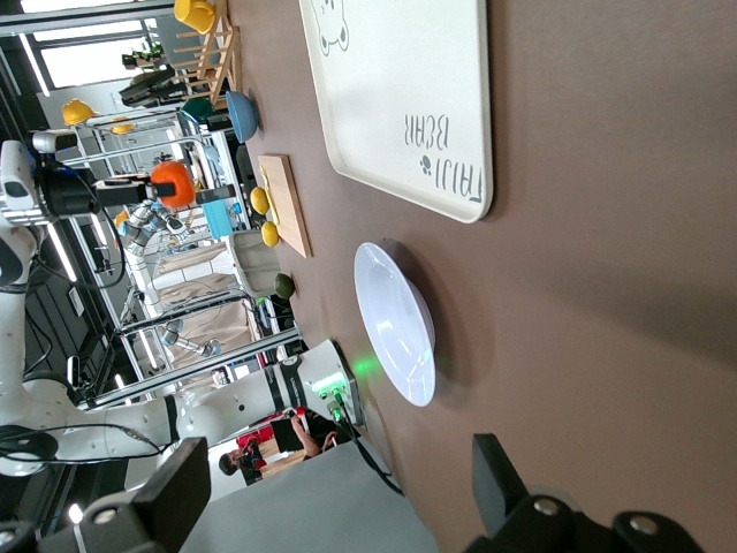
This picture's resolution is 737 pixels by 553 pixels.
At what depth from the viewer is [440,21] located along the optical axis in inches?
13.47

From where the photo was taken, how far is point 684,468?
262 mm

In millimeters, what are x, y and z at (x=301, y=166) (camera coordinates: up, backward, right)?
(226, -902, -142)

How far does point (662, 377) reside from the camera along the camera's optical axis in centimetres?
25.8

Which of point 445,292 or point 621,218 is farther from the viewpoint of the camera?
point 445,292

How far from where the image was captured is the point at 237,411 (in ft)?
3.225

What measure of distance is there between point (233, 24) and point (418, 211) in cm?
93.0

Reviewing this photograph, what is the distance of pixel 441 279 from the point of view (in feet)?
1.579

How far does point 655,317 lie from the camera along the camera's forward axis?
250mm

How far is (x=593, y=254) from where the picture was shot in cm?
27.7

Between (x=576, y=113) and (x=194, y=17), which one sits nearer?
(x=576, y=113)

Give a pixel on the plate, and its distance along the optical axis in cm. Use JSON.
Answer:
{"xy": [395, 324], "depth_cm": 62.8}

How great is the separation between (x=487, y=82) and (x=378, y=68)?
0.182 m

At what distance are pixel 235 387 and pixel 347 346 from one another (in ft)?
0.896

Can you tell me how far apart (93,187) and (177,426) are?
57.1cm

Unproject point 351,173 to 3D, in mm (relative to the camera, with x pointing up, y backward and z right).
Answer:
(144, -614, -27)

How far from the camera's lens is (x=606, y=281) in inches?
10.84

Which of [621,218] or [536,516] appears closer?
[536,516]
